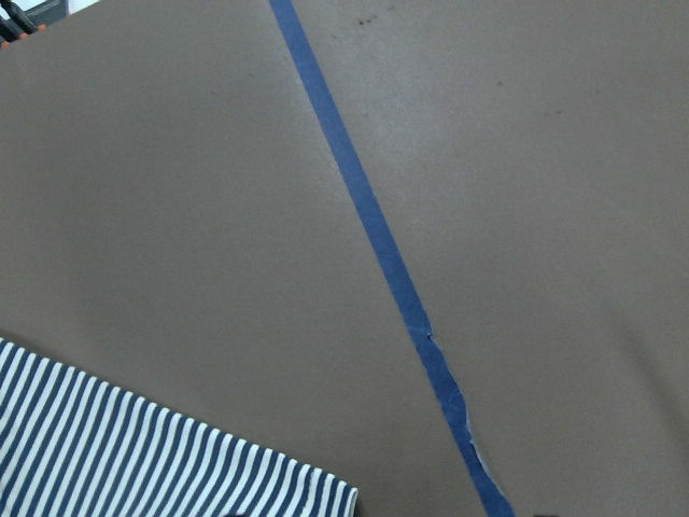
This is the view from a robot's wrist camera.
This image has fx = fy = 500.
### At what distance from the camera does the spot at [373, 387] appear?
About 21.1 cm

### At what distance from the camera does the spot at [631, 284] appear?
About 20.4 cm

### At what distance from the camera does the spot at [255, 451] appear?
About 21.1 cm

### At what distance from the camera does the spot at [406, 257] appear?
About 21.8 cm

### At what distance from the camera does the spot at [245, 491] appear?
About 20.9 cm

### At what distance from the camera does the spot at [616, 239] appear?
About 20.8 cm

